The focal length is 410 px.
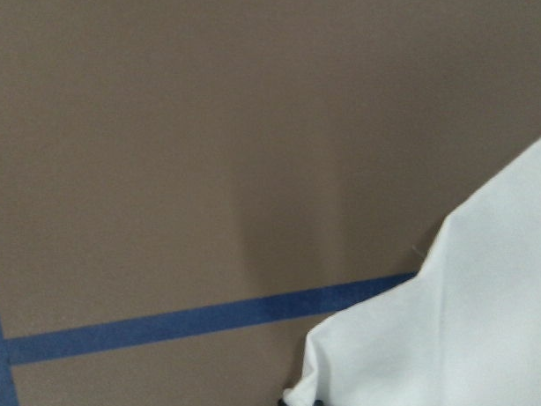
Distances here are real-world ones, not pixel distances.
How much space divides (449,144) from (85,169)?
126 mm

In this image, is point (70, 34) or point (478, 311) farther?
point (478, 311)

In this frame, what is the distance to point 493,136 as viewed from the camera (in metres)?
0.15

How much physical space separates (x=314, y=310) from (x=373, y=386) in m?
0.04

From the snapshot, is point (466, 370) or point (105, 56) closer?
point (105, 56)

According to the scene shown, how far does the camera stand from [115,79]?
13.4cm

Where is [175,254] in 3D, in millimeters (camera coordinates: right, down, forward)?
(-33, 18, 143)

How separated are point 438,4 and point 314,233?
0.293 feet

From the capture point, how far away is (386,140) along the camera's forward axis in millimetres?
144

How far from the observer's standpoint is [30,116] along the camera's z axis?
5.26 inches

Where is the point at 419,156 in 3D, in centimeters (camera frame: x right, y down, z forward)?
(5.3, -1.7, 14.5)

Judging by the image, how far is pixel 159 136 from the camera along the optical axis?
13.8 centimetres

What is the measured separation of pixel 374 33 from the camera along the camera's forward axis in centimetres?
13.9

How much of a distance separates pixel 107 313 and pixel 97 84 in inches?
3.07

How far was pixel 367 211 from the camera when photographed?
0.480 ft

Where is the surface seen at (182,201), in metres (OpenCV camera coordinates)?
(-0.030, -0.001, 0.141)

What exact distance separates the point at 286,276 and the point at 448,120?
8.0 cm

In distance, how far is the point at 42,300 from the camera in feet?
0.46

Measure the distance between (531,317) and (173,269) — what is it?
5.31 inches

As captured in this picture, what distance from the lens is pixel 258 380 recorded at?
0.494ft
